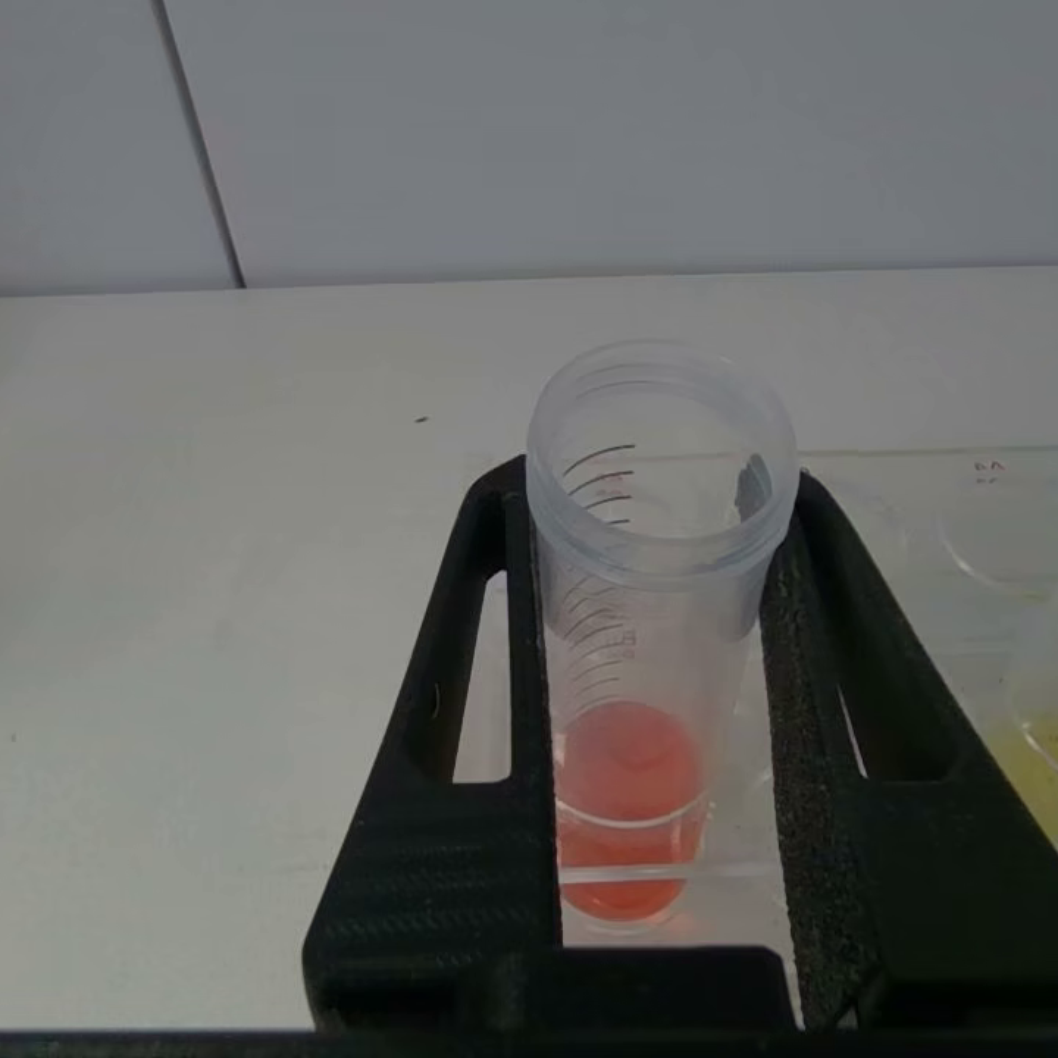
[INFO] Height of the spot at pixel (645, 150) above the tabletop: 49 millimetres
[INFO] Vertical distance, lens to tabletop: 203 millimetres
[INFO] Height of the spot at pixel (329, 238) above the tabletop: 20 millimetres
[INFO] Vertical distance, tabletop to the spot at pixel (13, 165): 51 millimetres
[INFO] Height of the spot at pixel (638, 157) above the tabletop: 46 millimetres
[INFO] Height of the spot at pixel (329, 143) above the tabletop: 55 millimetres
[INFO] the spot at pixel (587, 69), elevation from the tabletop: 77 millimetres
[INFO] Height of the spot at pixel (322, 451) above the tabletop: 0 millimetres
